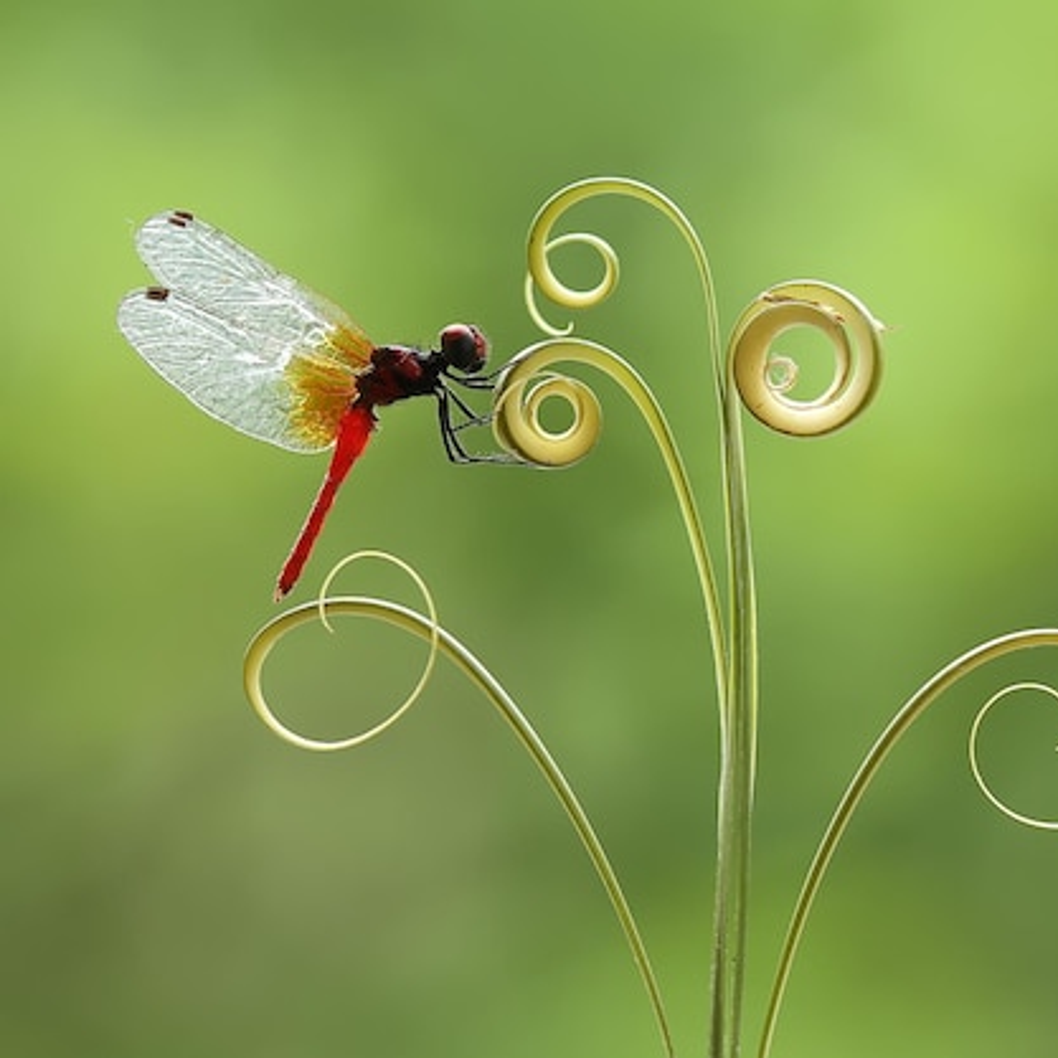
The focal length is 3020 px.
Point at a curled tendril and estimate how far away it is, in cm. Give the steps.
Position in the image: (323, 617)
Opposite edges: (260, 716), (422, 582)
Apparent span = sqrt((422 - 260)^2 + (716 - 582)^2) = 210 px
Real span ≈ 1.5 cm
Distance from the camera = focal length * real span / apparent span = 3020 * 1.5 / 210 = 21.6 cm
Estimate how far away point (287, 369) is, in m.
0.23
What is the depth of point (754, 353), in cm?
21.5
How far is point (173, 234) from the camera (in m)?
0.24
